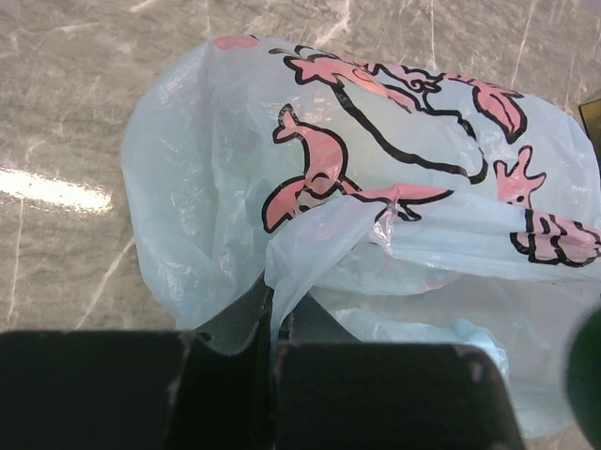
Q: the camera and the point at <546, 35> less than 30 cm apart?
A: No
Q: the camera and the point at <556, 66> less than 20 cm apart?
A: No
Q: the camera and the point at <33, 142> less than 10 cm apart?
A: No
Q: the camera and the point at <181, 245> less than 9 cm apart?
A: No
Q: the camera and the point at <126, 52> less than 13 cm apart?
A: No
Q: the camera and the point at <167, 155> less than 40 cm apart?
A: Yes
